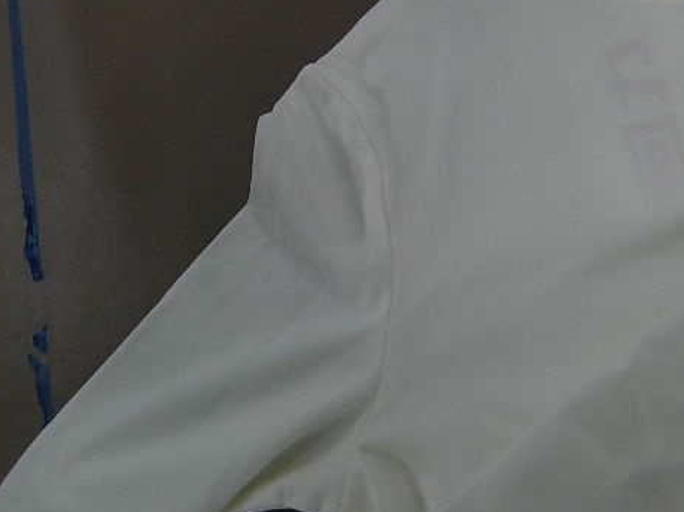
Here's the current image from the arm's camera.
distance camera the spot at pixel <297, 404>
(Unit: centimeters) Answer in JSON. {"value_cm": 30.4}
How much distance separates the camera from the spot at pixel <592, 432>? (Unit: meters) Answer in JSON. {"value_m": 0.217}
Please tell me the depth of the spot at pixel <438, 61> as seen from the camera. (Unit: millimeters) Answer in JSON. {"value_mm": 326}
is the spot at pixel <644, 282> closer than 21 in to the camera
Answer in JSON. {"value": true}
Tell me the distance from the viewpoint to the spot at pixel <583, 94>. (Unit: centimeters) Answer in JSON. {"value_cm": 29.7}
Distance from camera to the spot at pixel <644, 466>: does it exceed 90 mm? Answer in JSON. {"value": true}
